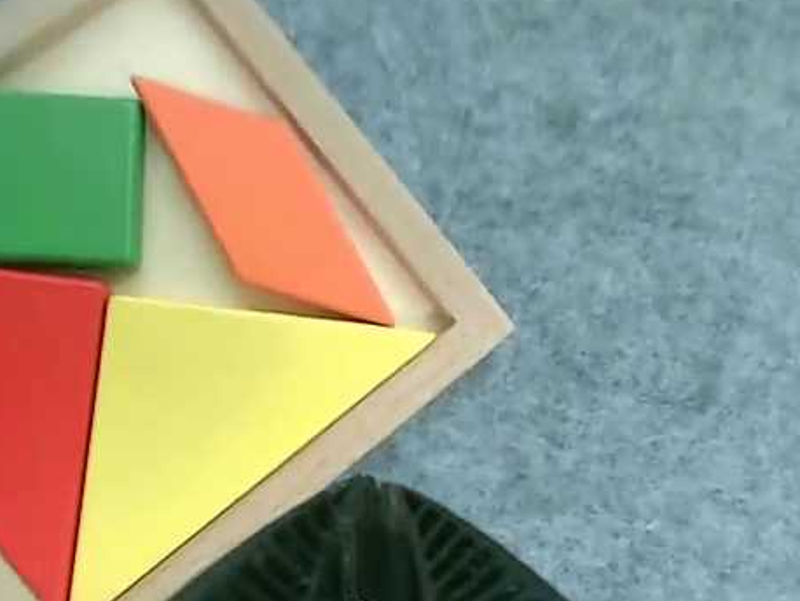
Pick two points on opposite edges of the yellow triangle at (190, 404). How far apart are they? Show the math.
Real size ~ 4.7 cm
Edge pixels: (110, 305), (255, 484)
Apparent size = sqrt((255 - 110)**2 + (484 - 305)**2) = 230 px
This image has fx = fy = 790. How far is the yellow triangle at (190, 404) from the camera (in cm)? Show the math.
Depth = focal length * real size / apparent size = 790 * 4.7 / 230 = 16.1 cm
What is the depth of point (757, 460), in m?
0.189
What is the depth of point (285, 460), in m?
0.164
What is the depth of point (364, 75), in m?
0.180
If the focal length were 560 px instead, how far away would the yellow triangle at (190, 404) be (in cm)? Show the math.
Depth = focal length * real size / apparent size = 560 * 4.7 / 230 = 11.4 cm
